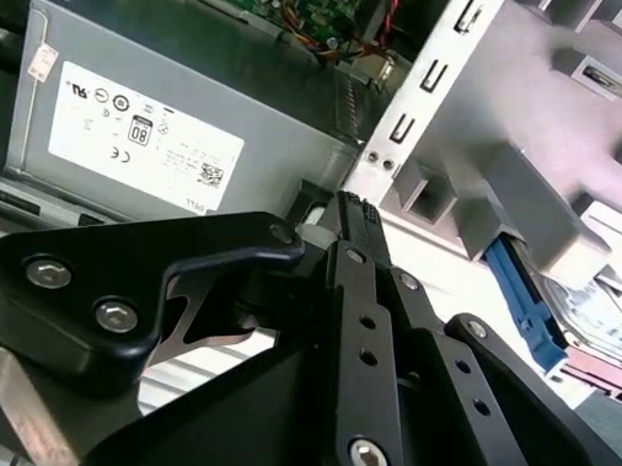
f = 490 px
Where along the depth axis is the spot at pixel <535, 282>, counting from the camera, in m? 0.307 meters
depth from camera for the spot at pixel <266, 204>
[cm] 22.3 centimeters
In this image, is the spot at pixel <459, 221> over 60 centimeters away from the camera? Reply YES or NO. NO
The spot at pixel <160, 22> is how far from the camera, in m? 0.232 meters
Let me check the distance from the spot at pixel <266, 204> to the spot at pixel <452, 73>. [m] 0.096 meters
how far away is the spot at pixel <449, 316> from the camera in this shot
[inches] 17.7 inches
